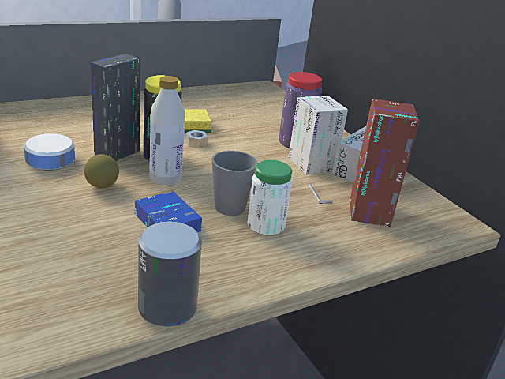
**Question:** From the viewpoint of this shot, is the jar seen at (x=270, y=197) under 40 cm away?
**Answer:** No.

**Question:** I'd like to know the distance between the box seen at (x=116, y=106) and the jar seen at (x=270, y=197). Report lengths in cm.
**Answer:** 34.2 cm.

**Question:** Can you measure the point at (x=252, y=219) to the point at (x=438, y=140)? Report lengths in cm.
**Answer:** 53.6 cm.

**Question:** The box seen at (x=116, y=106) is how far from the camera? Report lengths in cm.
**Answer:** 98.8 cm.

**Question:** What is the depth value of the point at (x=252, y=219)? Report lengths in cm.
**Answer:** 87.5 cm.

**Question:** Is the point at (x=438, y=140) set back farther from the camera than the point at (x=353, y=127)?
**Answer:** No.

**Question:** Quick one: the point at (x=316, y=91) or the point at (x=131, y=373), which is farther out from the camera?
**Answer:** The point at (x=131, y=373).

**Question:** Depth of the point at (x=5, y=157) from the viewer? Report lengths in cm.
**Answer:** 100.9 cm.

